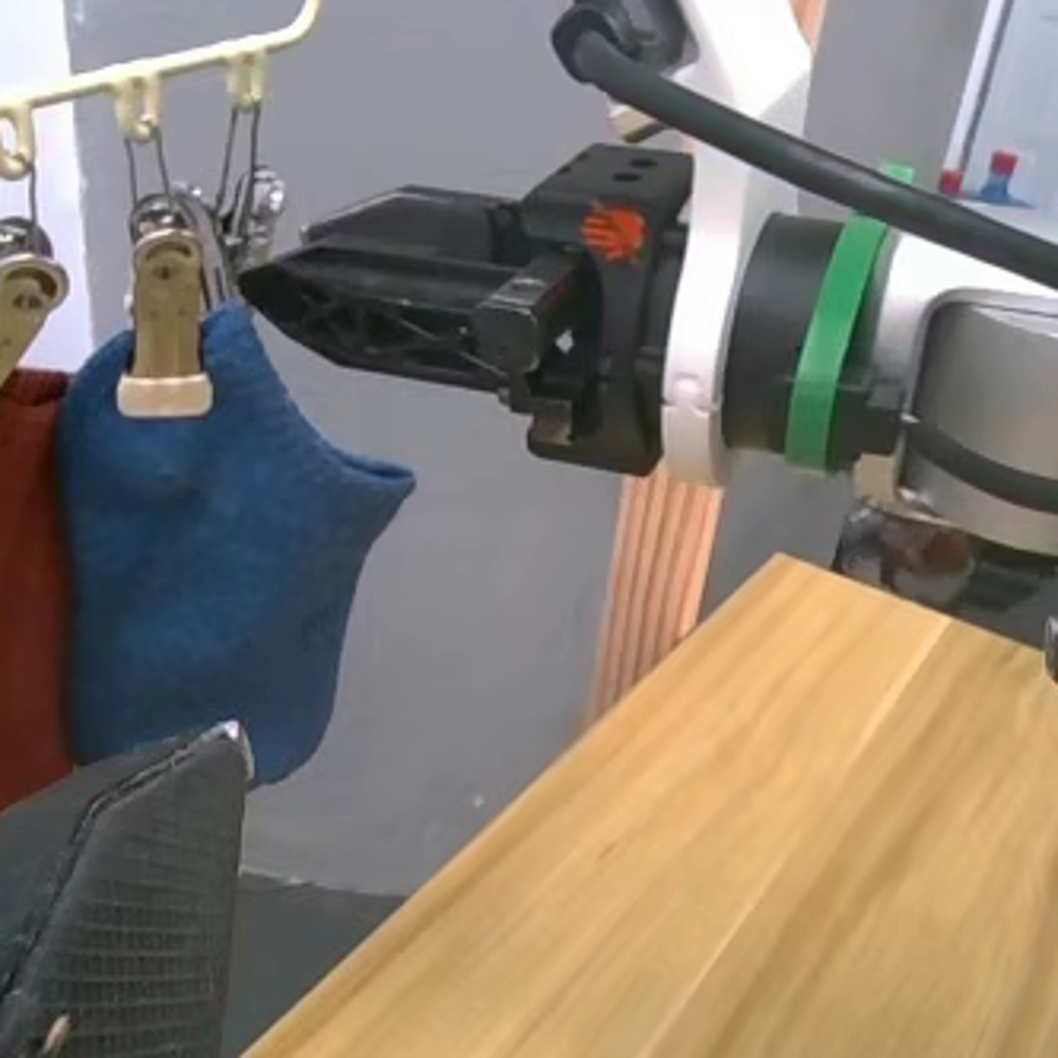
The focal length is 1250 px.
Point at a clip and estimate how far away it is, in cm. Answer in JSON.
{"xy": [163, 382], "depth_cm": 25.2}
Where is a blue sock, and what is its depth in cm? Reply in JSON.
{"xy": [220, 532], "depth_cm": 28.9}
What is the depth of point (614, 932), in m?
0.43
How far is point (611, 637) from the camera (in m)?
0.62
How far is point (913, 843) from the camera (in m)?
0.48
